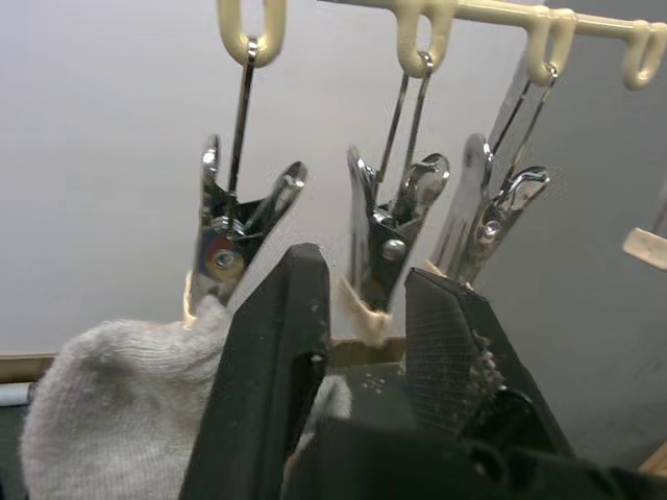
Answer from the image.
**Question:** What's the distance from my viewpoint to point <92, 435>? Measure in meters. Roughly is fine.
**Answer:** 0.10 meters.

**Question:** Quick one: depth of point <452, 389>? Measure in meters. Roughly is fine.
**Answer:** Its depth is about 0.07 meters.

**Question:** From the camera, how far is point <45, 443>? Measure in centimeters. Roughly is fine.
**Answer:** 10 centimeters, roughly.

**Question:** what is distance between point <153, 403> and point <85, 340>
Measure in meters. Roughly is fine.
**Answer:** Just about 0.02 meters.

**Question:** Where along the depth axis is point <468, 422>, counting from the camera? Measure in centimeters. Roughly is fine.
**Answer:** Its depth is about 7 centimeters.

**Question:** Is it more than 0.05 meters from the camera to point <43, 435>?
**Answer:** yep

